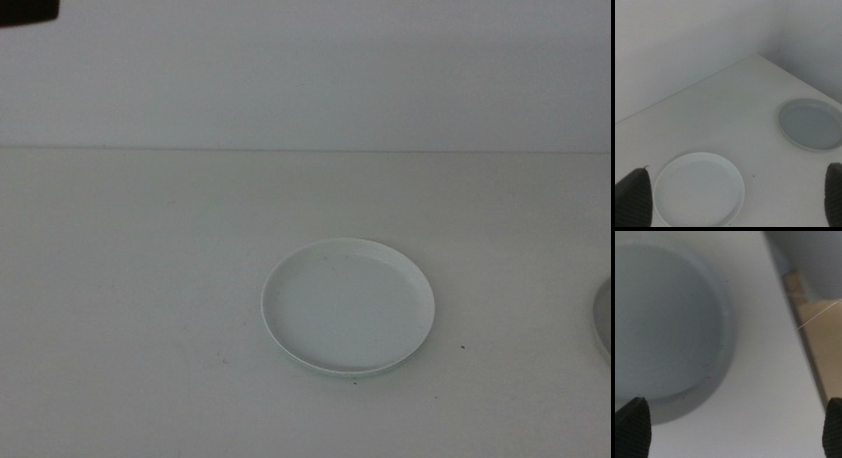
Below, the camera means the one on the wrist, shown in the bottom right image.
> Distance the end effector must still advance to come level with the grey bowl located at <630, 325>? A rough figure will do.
Roughly 158 millimetres.
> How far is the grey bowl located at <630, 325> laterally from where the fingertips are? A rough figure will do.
91 millimetres left.
